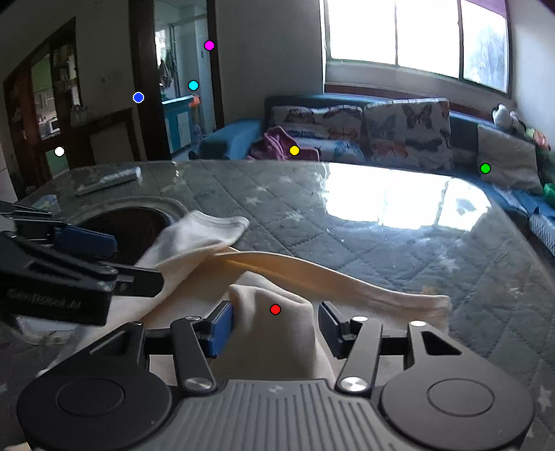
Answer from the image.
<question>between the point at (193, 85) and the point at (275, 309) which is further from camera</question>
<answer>The point at (193, 85).</answer>
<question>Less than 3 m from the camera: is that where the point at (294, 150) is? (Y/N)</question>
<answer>Y.</answer>
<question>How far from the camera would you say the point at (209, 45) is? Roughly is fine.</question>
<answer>~1.6 m.</answer>
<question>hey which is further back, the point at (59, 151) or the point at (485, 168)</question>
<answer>The point at (59, 151).</answer>
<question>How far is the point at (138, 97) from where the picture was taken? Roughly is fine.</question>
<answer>~1.9 m.</answer>
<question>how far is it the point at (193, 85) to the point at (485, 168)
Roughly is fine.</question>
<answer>~3.7 m.</answer>
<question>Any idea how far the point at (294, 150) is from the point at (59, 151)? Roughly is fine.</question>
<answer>~2.8 m.</answer>
